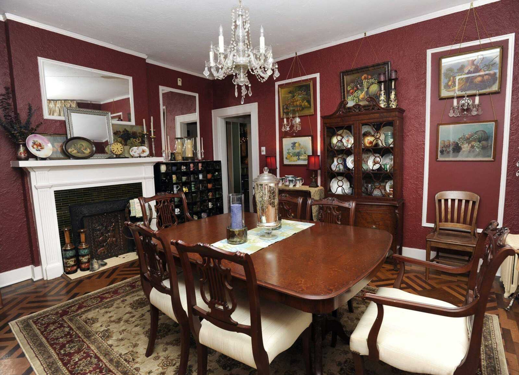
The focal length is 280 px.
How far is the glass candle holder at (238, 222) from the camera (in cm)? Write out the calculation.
Endpoints: (237, 193), (236, 244)
Real span ≈ 33.6 cm
Span in the image = √((237 - 236)² + (244 - 193)²) = 51 px
Depth = focal length × real span / span in the image = 280 × 33.6 / 51 = 184.5 cm
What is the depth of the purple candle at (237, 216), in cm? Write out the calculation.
Endpoints: (235, 203), (237, 229)
Real span ≈ 16.9 cm
Span in the image = √((237 - 235)² + (229 - 203)²) = 26 px
Depth = focal length × real span / span in the image = 280 × 16.9 / 26 = 182.0 cm
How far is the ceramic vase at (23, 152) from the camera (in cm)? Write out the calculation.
Endpoints: (20, 142), (23, 160)
Real span ≈ 20.0 cm
Span in the image = √((23 - 20)² + (160 - 142)²) = 18 px
Depth = focal length × real span / span in the image = 280 × 20.0 / 18 = 311.1 cm
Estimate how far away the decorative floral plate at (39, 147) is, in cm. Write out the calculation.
Endpoints: (26, 145), (52, 145)
Real span ≈ 28.6 cm
Span in the image = 52 - 26 = 26 px
Depth = focal length × real span / span in the image = 280 × 28.6 / 26 = 308.0 cm
